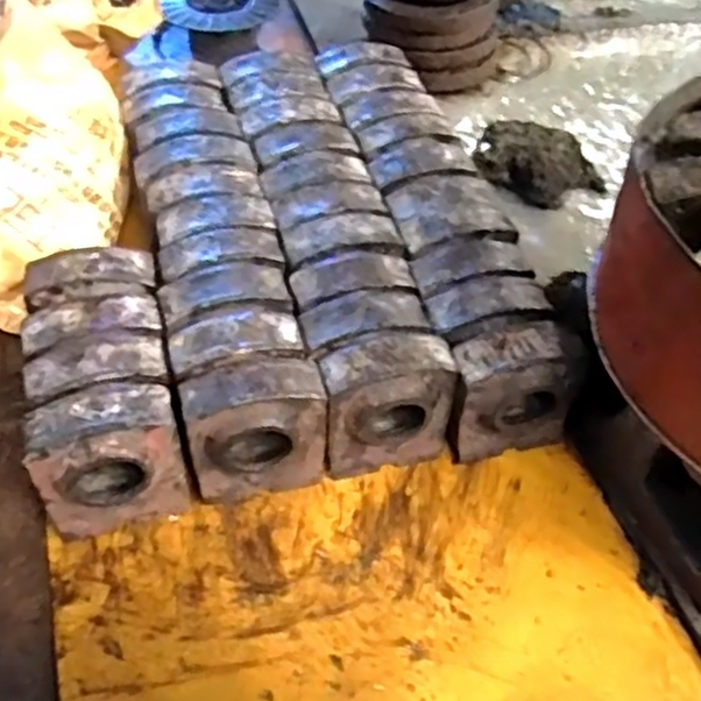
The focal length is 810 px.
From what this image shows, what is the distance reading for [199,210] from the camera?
1057 millimetres

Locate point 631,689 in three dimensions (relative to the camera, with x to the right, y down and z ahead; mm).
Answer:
(292, 353, 845)

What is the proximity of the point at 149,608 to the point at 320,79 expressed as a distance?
80.9 centimetres

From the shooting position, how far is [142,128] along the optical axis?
1175 mm

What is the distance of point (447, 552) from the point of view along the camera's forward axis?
3.097 feet

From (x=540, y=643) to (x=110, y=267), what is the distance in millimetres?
659

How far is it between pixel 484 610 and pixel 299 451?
272 mm

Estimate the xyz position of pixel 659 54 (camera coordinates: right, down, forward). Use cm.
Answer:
(59.7, -57.2, 155.6)

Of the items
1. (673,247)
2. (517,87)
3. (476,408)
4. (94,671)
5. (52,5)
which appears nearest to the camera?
(673,247)

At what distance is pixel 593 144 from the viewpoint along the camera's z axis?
140.3 centimetres

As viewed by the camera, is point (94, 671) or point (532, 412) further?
point (532, 412)

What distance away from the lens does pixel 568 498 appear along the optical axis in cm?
99.2

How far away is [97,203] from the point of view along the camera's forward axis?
3.631 ft

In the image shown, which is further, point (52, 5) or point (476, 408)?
point (52, 5)

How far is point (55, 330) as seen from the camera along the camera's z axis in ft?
3.016

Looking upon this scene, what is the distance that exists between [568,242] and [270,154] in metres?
0.449

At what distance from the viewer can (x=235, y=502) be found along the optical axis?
970 mm

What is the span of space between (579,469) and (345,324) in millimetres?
352

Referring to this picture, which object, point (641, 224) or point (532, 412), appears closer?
point (641, 224)

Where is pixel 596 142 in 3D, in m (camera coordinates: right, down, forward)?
(0.429, -0.362, 1.407)

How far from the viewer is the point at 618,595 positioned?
35.84 inches

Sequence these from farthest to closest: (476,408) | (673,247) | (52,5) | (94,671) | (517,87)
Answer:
(517,87) → (52,5) → (476,408) → (94,671) → (673,247)

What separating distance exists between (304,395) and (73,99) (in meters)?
0.543
